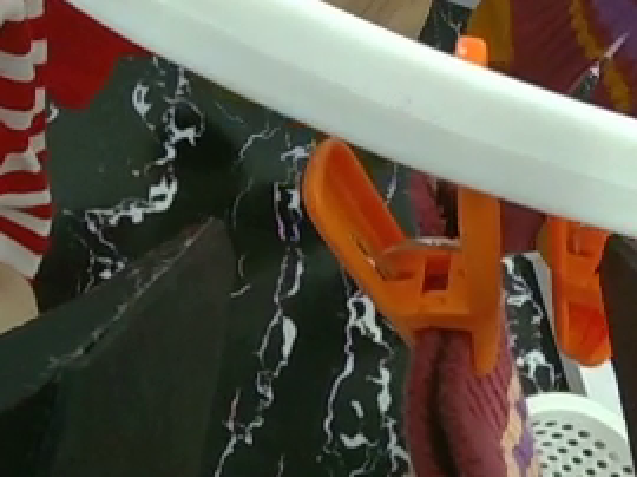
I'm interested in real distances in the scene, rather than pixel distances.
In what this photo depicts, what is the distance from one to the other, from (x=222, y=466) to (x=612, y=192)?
480 millimetres

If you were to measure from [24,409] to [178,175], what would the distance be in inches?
22.29

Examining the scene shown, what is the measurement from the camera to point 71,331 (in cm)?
10.2

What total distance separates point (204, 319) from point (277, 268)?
0.496 m

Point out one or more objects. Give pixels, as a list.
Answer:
- orange clip (435,272)

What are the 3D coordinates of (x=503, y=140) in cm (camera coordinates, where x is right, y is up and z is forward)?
(2.3, 1.2, 11.3)

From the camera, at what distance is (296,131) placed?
685 millimetres

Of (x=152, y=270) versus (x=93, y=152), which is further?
(x=93, y=152)

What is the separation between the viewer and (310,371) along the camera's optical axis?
1.995 feet

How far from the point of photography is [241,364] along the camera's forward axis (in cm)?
59.7

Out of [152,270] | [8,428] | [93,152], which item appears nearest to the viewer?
[8,428]

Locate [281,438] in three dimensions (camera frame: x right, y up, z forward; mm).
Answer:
(-20, -120, 584)

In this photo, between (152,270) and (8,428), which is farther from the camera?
(152,270)

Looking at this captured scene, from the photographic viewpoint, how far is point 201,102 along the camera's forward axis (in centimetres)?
67.1

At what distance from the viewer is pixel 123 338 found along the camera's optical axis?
0.330 feet

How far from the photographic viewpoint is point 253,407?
58.8 centimetres

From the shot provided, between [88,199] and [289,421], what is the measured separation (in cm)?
19.1

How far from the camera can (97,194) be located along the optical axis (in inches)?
24.28
